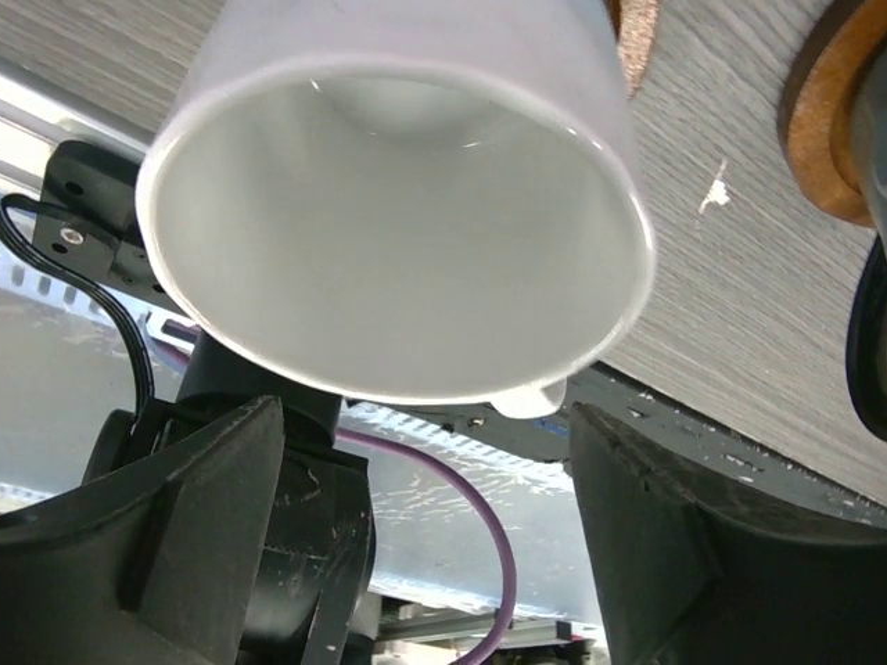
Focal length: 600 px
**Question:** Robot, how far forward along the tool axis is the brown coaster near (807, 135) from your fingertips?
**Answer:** 0.073 metres

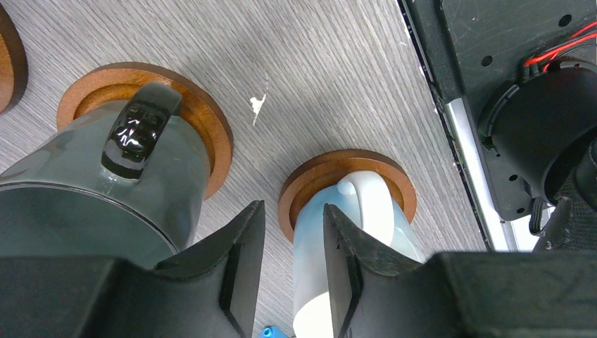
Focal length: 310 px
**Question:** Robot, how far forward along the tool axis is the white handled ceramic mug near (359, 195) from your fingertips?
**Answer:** 0.005 metres

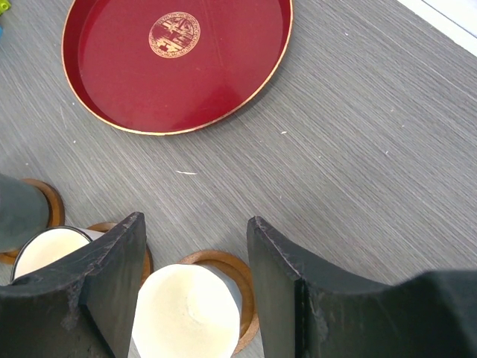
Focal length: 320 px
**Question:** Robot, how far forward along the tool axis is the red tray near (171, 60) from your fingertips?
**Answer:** 0.311 metres

